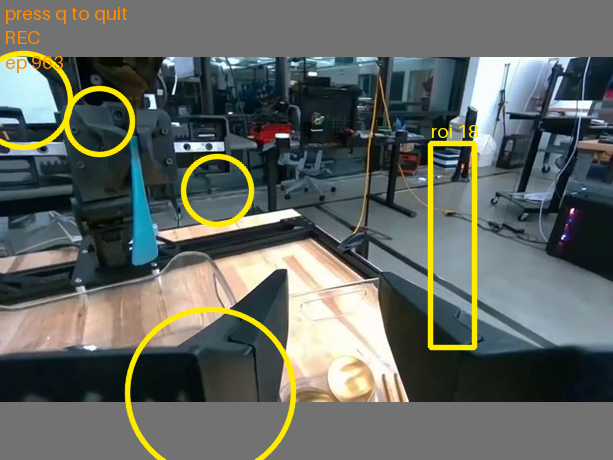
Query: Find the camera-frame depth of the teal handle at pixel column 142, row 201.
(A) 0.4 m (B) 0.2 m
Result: (B)
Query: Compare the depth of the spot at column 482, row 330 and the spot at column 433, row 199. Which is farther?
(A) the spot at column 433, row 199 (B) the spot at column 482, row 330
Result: (A)
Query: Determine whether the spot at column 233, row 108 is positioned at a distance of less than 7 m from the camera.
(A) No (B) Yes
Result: (B)
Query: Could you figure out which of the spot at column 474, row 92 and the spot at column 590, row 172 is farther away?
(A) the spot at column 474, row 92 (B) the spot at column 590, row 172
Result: (A)
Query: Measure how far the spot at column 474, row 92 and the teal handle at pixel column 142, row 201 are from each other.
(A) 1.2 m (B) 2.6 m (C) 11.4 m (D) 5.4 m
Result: (D)
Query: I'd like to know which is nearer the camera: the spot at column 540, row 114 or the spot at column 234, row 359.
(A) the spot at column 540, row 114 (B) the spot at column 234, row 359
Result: (B)
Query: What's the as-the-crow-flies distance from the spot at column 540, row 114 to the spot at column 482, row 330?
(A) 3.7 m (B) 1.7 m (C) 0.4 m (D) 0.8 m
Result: (A)
